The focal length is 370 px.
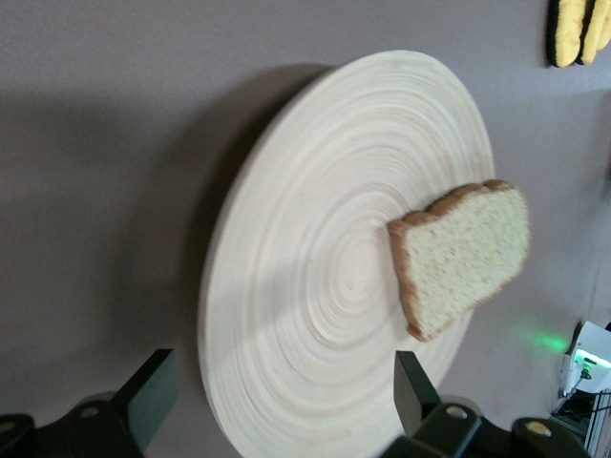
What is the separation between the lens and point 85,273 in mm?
173

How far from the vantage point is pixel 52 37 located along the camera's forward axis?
5.84 inches

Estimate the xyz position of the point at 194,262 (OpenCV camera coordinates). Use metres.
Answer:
(-0.065, 0.017, 0.211)

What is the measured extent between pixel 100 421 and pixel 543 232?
0.717 meters

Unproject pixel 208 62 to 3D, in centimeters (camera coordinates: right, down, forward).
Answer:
(-5.2, -8.9, 19.3)

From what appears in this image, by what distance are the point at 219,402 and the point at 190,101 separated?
6.29 inches

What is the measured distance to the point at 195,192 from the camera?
0.203 metres

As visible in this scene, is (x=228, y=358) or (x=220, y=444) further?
(x=220, y=444)

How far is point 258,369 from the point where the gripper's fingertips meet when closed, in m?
0.068

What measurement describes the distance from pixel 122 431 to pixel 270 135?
13.6 cm

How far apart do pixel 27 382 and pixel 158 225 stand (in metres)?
0.091

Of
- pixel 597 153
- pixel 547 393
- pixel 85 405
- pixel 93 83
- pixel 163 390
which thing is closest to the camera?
pixel 85 405

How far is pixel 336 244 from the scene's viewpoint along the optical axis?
26.5 cm

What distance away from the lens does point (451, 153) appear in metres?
0.312

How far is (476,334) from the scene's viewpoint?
1.720ft

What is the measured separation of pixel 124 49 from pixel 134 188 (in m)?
0.063

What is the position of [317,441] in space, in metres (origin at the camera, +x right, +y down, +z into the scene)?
(0.007, 0.157, 0.278)

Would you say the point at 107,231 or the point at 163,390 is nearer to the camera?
the point at 163,390

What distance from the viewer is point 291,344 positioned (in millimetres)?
249

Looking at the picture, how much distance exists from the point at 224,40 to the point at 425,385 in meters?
0.190

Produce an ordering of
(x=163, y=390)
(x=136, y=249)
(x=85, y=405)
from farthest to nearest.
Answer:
(x=136, y=249) → (x=163, y=390) → (x=85, y=405)

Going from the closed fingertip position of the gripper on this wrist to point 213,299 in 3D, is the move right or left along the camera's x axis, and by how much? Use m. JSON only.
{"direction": "left", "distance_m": 0.037}

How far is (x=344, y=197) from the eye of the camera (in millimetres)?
256

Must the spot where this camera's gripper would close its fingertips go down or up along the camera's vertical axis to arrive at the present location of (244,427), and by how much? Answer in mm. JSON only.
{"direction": "down", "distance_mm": 54}

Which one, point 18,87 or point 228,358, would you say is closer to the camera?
point 18,87

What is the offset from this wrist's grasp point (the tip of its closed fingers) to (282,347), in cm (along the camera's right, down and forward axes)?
(-0.7, 1.3, 7.8)

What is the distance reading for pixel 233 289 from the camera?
19.5 cm
